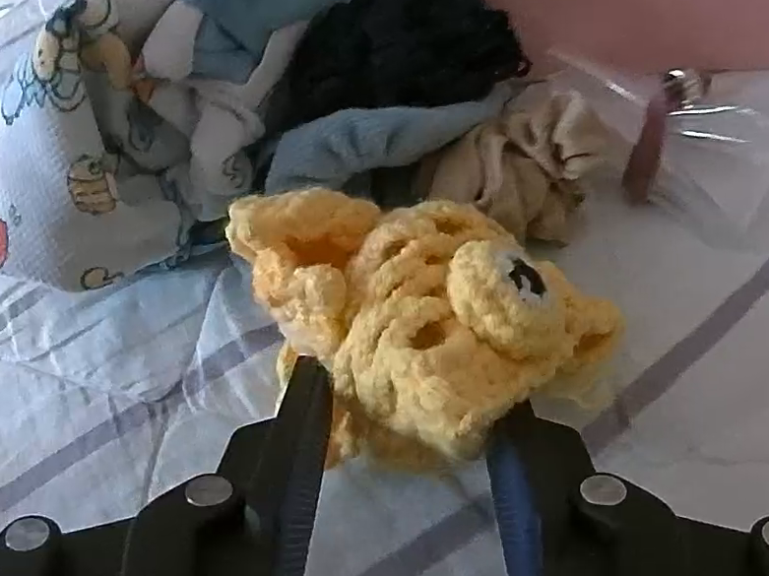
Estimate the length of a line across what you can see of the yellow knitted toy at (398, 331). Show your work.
Actual size: about 6.6 cm
Edge pixels: (279, 324), (613, 344)
Size in pixels = sqrt((613 - 279)^2 + (344 - 324)^2) = 335 px
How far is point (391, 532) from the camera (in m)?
0.12
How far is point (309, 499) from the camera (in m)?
0.09
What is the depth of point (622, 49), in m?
0.20
